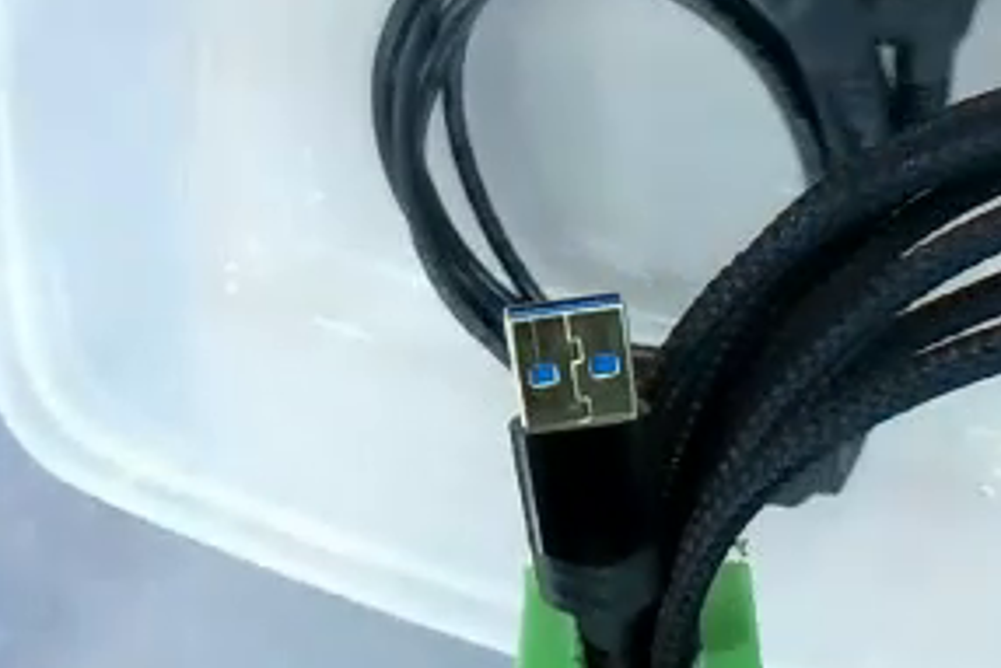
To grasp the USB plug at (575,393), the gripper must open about 1.1 centimetres.
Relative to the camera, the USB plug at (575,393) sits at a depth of 12.4 centimetres.
